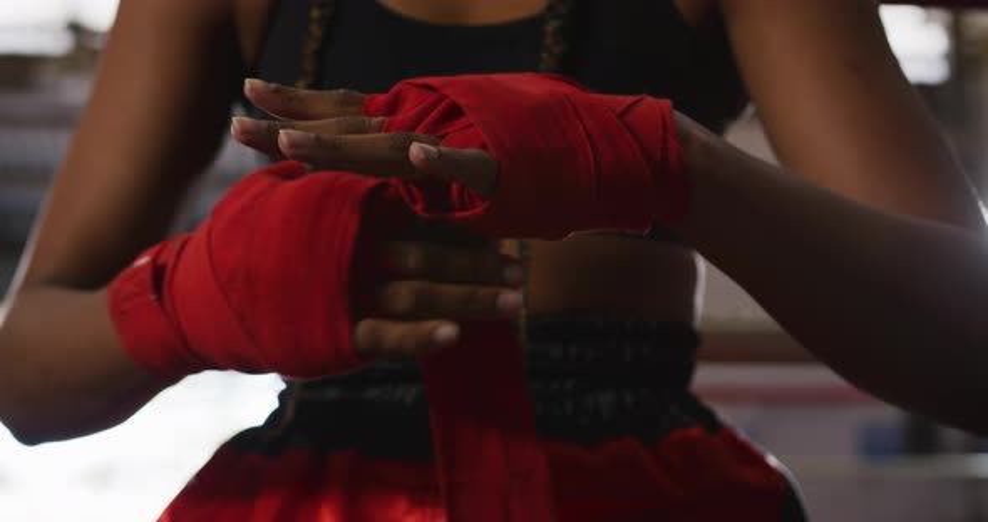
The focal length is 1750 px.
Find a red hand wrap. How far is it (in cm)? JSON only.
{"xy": [545, 154], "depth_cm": 84.8}
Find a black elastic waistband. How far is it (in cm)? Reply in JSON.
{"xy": [561, 392], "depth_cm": 105.9}
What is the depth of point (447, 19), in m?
1.148
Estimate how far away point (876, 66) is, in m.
1.095
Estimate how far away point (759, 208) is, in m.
0.927
